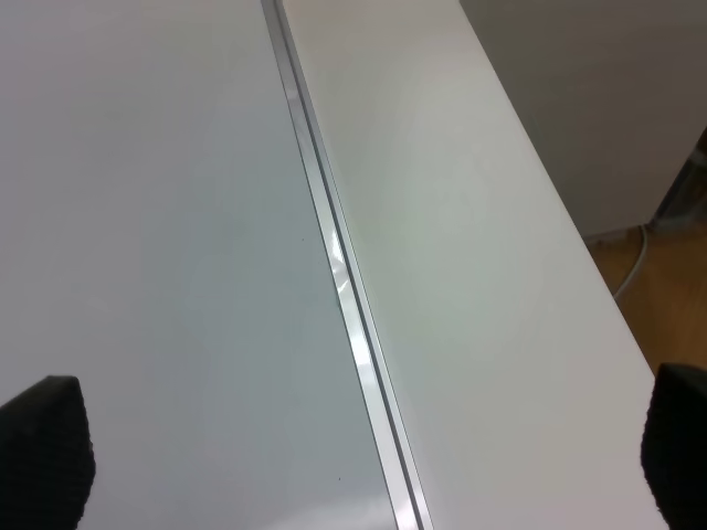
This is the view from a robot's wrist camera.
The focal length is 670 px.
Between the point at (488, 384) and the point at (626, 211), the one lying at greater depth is the point at (626, 211).
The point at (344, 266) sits 42.8 cm from the camera.
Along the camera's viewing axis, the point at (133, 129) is 49.3 cm out.
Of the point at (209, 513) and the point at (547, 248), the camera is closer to the point at (209, 513).
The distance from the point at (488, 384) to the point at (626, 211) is 94.1 cm.
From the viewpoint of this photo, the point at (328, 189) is 46.5 cm away.
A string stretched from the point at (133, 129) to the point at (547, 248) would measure 30.5 cm.
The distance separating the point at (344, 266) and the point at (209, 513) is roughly 16.7 cm.
